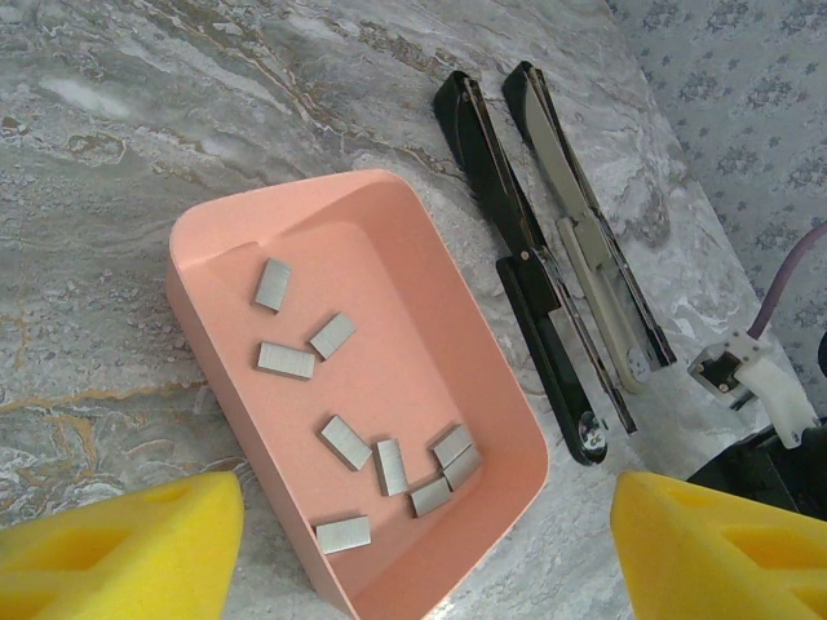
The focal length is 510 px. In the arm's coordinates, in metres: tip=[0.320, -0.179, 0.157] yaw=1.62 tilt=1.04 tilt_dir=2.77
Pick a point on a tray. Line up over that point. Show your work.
Tray: pixel (257, 213)
Spot straight below the gripper: (219, 532)
Offset right in the image ≈ -0.014 m (as if seen from straight overhead; perspective puts the point's pixel right of the landing spot)
Offset up in the image ≈ 0.129 m
Image right, in the arm's axes = (cos(yaw), sin(yaw)) = (cos(1.62), sin(1.62)) = (-0.049, 0.999)
Image up, in the arm's axes = (-sin(yaw), cos(yaw)) = (-0.999, -0.049)
Move = offset right * image right + offset up * image up = -0.014 * (-0.049, 0.999) + 0.129 * (-0.999, -0.049) = (-0.128, -0.020) m
Goal = tip + move = (0.320, -0.179) + (-0.128, -0.020) = (0.192, -0.199) m
Distance to move = sqrt((-0.128)^2 + (-0.020)^2) = 0.130 m
Lined up to begin with (within 0.02 m)? 0.130 >= 0.02, so no
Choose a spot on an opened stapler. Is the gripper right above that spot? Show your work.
Opened stapler: pixel (517, 246)
Spot straight below the gripper: (219, 532)
Offset right in the image ≈ 0.160 m
Offset up in the image ≈ 0.182 m
Image right, in the arm's axes = (cos(yaw), sin(yaw)) = (cos(1.62), sin(1.62)) = (-0.049, 0.999)
Image up, in the arm's axes = (-sin(yaw), cos(yaw)) = (-0.999, -0.049)
Move = offset right * image right + offset up * image up = 0.160 * (-0.049, 0.999) + 0.182 * (-0.999, -0.049) = (-0.190, 0.151) m
Goal = tip + move = (0.320, -0.179) + (-0.190, 0.151) = (0.130, -0.028) m
Distance to move = sqrt((-0.190)^2 + 0.151^2) = 0.243 m
Lined up (within 0.02 m)? 0.243 >= 0.02, so no
